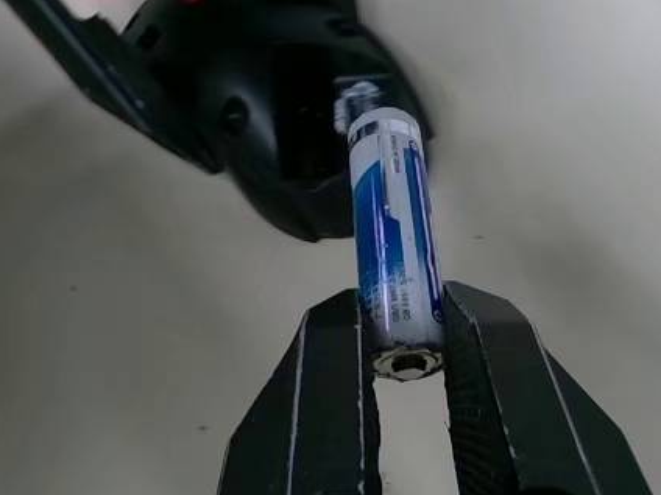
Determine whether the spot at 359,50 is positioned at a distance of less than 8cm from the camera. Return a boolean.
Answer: False
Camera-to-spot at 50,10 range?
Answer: 16.0cm
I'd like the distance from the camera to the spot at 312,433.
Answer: 6.3cm
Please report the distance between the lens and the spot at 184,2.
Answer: 18.6cm
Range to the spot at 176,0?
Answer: 18.8cm
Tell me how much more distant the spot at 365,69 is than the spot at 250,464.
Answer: 11.9cm
